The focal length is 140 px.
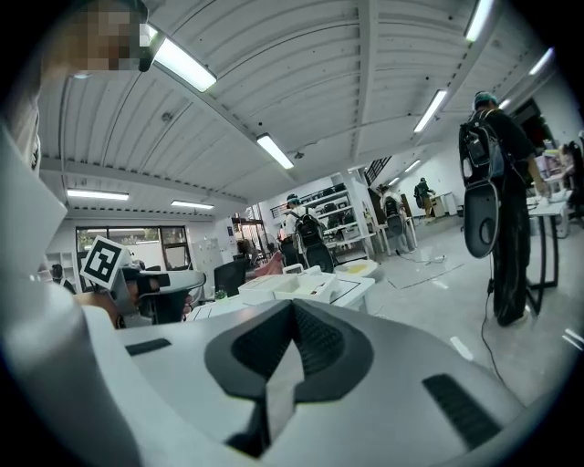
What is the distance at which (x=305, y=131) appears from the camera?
7.352 feet

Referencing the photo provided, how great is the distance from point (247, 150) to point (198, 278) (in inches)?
108.06

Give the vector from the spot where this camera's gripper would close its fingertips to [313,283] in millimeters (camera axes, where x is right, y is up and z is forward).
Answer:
(104, -184, 489)

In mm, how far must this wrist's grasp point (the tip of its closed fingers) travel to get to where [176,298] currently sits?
177

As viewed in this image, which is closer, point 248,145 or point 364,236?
point 248,145

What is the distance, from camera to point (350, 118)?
6.637ft

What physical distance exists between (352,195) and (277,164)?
209.2 cm

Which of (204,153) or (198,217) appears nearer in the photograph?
(204,153)

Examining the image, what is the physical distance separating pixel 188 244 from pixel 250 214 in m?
2.541

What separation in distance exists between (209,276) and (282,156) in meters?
4.415

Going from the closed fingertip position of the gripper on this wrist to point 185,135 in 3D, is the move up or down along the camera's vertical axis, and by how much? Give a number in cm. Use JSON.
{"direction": "up", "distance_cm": 145.5}

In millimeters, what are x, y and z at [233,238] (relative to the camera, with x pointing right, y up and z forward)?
(-2272, -293, 5050)

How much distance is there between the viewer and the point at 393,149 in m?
3.083

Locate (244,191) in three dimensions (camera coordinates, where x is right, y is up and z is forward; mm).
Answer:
(-1473, 1197, 4006)

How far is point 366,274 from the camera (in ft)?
6.194

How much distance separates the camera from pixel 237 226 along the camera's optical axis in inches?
192.99

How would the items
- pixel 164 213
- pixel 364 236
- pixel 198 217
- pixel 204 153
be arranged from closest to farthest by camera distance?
pixel 204 153
pixel 364 236
pixel 164 213
pixel 198 217

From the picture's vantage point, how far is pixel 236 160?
2.476m

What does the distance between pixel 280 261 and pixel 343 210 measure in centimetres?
200.4

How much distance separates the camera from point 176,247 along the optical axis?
3.901 metres

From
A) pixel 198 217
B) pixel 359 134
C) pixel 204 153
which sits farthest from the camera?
pixel 198 217

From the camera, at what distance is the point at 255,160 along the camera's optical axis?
265.1 cm

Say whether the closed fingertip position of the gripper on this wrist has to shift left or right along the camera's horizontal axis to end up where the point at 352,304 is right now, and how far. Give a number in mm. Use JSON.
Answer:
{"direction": "right", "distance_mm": 215}

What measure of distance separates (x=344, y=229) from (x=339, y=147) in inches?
81.41

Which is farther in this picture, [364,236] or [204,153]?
[364,236]

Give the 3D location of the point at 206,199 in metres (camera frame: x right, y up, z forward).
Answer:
(-2.469, 0.916, 3.553)

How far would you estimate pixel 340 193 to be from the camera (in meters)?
3.339
